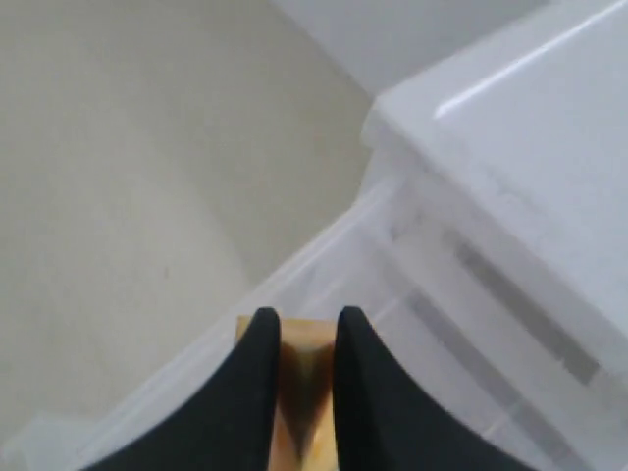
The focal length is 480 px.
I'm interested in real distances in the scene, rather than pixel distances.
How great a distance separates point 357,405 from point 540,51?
0.214 metres

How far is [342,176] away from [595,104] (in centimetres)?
28.8

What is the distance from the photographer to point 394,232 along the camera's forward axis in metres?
0.251

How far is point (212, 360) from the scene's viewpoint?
36.5 centimetres

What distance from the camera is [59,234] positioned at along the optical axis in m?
0.411

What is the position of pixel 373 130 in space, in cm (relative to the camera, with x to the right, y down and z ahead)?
(2.5, -3.6, 20.0)

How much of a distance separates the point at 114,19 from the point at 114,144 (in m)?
0.212

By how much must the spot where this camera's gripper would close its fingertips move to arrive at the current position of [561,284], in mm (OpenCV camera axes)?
(83, -10, 41)

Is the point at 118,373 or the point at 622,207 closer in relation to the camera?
the point at 622,207

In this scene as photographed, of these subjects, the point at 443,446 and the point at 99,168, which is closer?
the point at 443,446

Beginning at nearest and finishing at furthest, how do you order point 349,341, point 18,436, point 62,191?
point 349,341, point 18,436, point 62,191

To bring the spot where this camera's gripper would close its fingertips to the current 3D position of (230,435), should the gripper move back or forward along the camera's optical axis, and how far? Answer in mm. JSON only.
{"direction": "back", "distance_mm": 55}

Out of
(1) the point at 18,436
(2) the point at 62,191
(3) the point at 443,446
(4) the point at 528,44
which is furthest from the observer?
(2) the point at 62,191

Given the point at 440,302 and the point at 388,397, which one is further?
the point at 440,302

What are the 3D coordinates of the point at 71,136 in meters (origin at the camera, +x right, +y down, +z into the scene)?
(-0.234, -0.077, 0.473)

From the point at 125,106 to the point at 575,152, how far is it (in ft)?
1.445

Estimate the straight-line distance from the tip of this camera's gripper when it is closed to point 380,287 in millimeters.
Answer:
153

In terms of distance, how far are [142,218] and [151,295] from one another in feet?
0.255

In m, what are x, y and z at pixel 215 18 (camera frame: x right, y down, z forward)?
(-0.124, -0.253, 0.621)

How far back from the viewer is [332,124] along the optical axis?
1.751 feet

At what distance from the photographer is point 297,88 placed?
0.562 meters

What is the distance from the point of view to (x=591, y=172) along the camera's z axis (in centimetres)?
19.4

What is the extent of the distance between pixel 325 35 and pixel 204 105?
172 millimetres

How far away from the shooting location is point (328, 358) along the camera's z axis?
108mm

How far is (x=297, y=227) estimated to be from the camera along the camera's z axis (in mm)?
447

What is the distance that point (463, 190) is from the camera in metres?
0.177

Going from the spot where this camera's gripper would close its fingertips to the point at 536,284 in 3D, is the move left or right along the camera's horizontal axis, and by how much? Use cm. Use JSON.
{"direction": "right", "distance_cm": 7.8}
